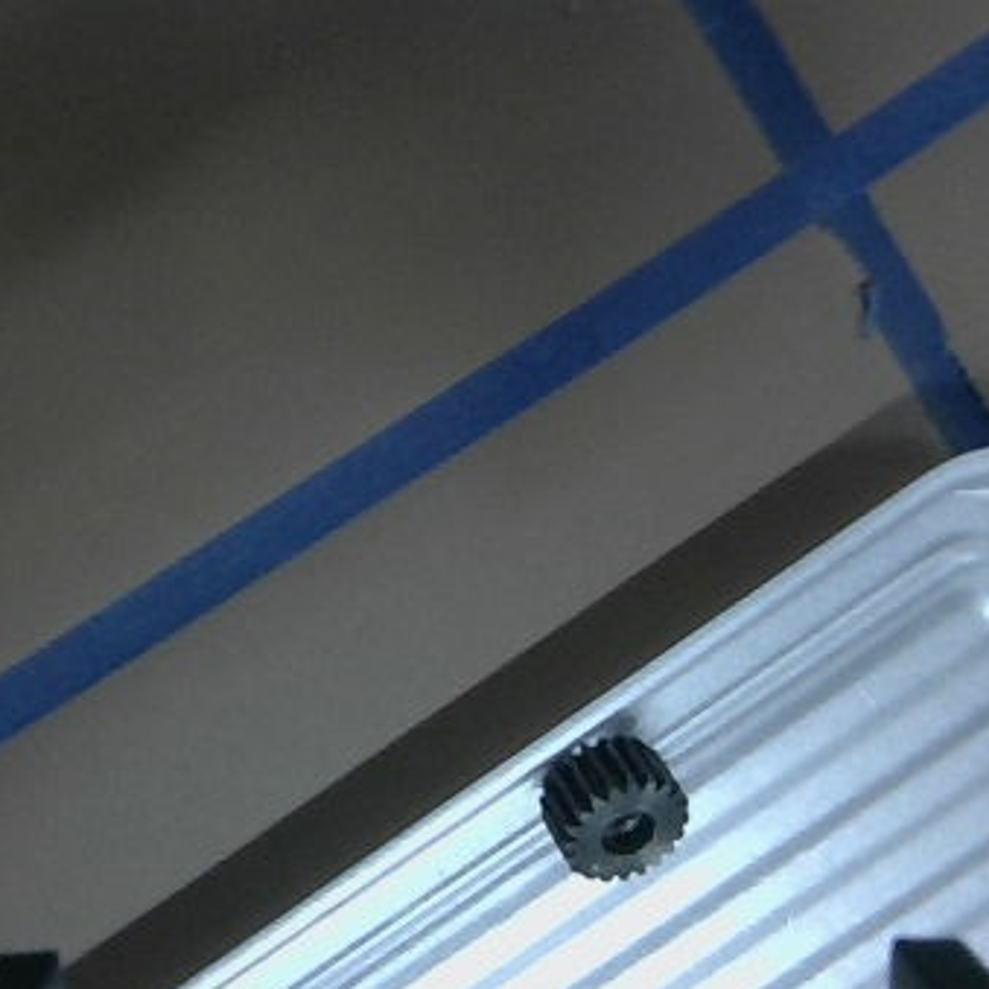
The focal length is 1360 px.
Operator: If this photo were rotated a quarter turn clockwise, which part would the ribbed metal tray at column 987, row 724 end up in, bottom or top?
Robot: bottom
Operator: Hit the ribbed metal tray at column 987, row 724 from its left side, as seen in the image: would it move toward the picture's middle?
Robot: no
